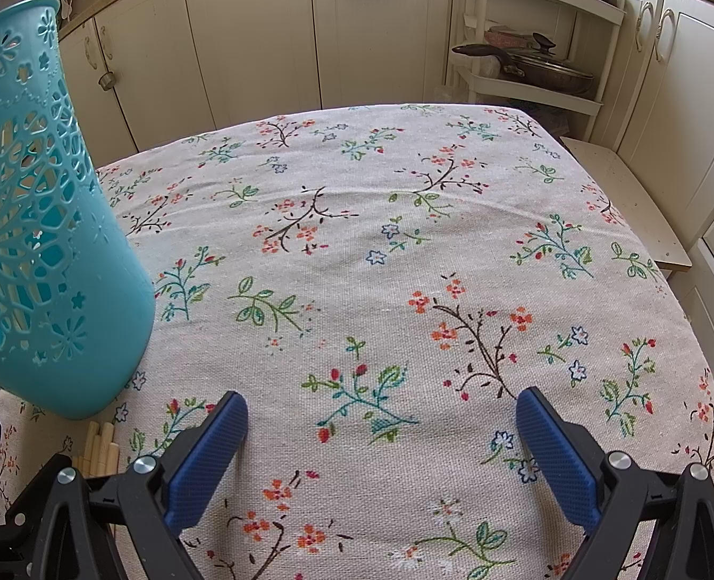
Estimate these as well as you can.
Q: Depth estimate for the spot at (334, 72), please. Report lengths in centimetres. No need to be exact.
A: Its depth is about 80 cm.
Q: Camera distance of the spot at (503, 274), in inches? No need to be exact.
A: Around 6 in.
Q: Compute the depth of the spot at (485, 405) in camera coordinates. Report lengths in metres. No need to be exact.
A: 0.11 m or so.
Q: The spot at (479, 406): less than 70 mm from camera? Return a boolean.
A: False
